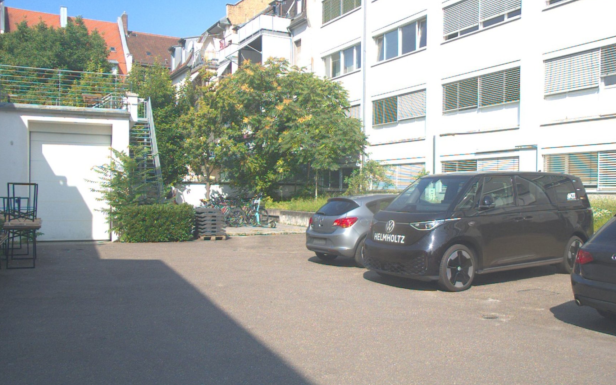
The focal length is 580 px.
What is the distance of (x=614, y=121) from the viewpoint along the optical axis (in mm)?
17437

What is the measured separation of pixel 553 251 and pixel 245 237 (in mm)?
11518

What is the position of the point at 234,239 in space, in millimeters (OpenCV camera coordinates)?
(-2406, 1465, 19028)

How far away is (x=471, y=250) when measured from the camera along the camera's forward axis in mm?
9425

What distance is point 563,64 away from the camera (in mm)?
19206

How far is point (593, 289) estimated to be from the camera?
257 inches

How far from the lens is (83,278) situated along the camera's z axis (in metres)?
10.0

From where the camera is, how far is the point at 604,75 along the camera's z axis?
702 inches

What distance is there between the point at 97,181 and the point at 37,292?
1139 centimetres

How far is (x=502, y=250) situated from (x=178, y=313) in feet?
18.0

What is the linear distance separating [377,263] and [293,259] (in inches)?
154

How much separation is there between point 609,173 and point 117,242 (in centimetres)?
1525

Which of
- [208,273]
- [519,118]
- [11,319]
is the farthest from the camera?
[519,118]

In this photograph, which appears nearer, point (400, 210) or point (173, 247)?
point (400, 210)

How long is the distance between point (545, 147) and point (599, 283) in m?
14.4

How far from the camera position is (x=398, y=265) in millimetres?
9592

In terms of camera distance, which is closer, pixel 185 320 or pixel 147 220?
pixel 185 320

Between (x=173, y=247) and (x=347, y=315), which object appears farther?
(x=173, y=247)

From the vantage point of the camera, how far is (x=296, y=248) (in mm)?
16157

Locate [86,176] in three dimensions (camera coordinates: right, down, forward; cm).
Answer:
(-729, -50, 1931)

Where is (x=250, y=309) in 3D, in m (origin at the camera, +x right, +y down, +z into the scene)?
(-0.76, 1.47, 7.65)

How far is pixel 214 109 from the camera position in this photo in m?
26.9

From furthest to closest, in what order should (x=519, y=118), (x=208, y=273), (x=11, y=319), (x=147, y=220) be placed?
1. (x=519, y=118)
2. (x=147, y=220)
3. (x=208, y=273)
4. (x=11, y=319)
